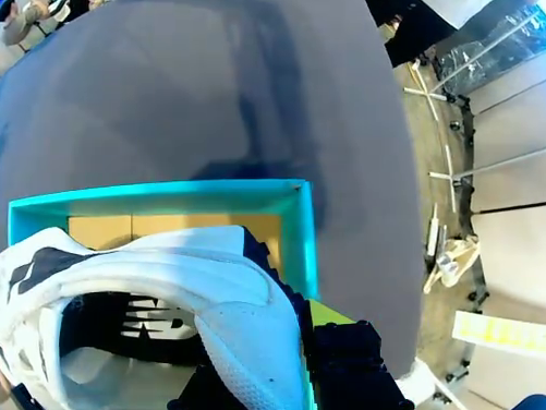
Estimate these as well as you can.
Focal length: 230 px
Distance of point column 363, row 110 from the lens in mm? 341
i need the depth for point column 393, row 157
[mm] 335
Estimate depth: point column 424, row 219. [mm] 1159
